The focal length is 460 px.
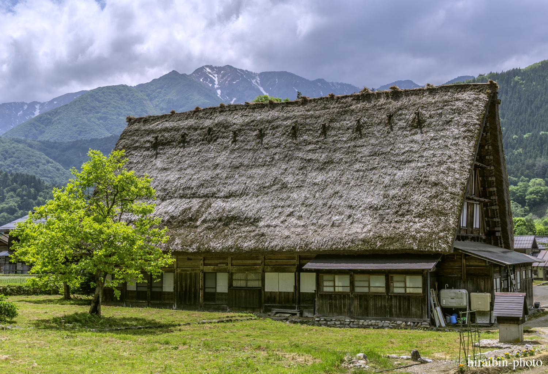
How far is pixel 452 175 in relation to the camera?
17500 mm

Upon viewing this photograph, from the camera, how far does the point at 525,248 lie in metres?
47.0

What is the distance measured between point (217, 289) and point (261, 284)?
2.25m

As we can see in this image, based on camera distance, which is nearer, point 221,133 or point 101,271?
point 101,271

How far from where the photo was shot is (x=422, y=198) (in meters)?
17.3

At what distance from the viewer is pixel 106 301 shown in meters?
22.7

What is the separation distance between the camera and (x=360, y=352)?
10.5 meters

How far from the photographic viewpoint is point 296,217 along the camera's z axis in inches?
744

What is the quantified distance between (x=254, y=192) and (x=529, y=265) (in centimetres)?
1444

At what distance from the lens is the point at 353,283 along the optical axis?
17328 mm

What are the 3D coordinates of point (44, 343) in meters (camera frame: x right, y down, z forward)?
(-5.48, 3.75, 10.99)

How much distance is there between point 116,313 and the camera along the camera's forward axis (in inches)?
706

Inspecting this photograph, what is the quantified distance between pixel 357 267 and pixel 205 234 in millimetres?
6963

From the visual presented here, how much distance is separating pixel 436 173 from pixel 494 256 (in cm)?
393

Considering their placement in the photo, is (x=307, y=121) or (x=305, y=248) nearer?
(x=305, y=248)

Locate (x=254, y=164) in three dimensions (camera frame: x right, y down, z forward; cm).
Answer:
(-92, -106, 2212)

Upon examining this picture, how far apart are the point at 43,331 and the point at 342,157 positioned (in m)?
13.3

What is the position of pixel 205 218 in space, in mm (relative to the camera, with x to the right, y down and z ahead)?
(-3067, 1431, 20609)

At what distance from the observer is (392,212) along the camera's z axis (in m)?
17.4

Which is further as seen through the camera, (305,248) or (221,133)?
(221,133)

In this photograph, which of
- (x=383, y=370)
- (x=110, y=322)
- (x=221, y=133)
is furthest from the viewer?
(x=221, y=133)

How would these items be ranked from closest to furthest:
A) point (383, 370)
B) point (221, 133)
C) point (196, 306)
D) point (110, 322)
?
point (383, 370) → point (110, 322) → point (196, 306) → point (221, 133)

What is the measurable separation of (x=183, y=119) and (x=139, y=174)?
4253mm
